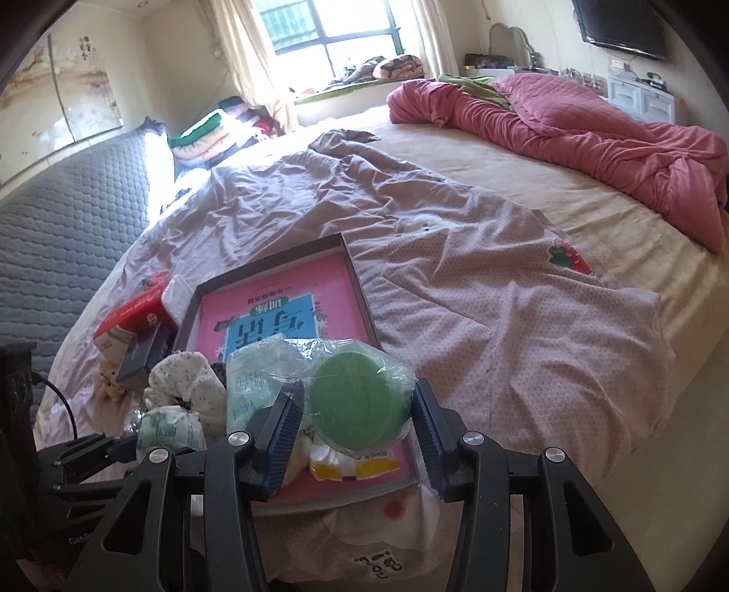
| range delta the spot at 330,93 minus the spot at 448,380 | 199 cm |
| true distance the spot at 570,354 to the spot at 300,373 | 22 cm |
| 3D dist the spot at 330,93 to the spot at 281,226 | 268 cm |
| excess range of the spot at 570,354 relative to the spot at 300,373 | 8 cm |
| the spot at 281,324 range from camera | 30 cm |
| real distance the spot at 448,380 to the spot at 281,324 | 18 cm |
